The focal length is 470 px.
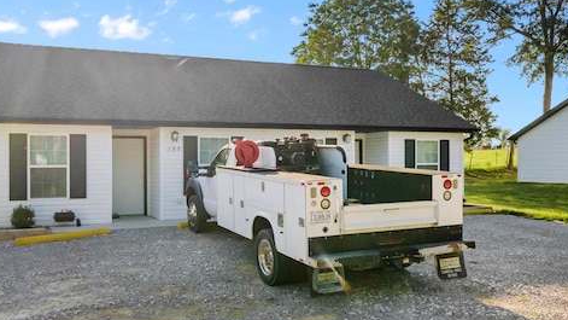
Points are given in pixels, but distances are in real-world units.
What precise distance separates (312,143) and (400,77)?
30.5m

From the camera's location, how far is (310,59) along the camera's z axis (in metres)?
39.7

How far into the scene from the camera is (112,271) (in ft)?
24.2

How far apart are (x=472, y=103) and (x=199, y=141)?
29748 millimetres

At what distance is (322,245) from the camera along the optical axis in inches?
221

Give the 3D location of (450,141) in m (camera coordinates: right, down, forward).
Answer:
(5.87, -0.64, 17.21)

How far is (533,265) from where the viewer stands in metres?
7.97

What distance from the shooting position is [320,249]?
5606mm

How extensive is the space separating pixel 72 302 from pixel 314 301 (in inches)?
120

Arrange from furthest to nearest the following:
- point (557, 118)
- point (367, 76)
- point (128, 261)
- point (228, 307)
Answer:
point (557, 118), point (367, 76), point (128, 261), point (228, 307)

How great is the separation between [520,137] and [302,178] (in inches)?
1057

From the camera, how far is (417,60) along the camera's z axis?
38.0 meters

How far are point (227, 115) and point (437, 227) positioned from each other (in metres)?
8.43

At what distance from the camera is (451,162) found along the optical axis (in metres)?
17.2

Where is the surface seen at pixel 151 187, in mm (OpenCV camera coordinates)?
(-3893, 814, 13698)

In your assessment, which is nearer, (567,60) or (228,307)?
(228,307)

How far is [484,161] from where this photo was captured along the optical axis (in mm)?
44031

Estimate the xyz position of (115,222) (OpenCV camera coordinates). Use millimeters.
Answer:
(-4471, 1661, 12299)

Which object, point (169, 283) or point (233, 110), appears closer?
point (169, 283)

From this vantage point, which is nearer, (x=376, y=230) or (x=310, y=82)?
(x=376, y=230)

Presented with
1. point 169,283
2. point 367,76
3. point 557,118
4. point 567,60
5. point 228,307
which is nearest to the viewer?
point 228,307

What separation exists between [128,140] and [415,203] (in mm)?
9963

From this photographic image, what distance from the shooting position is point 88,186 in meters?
11.9
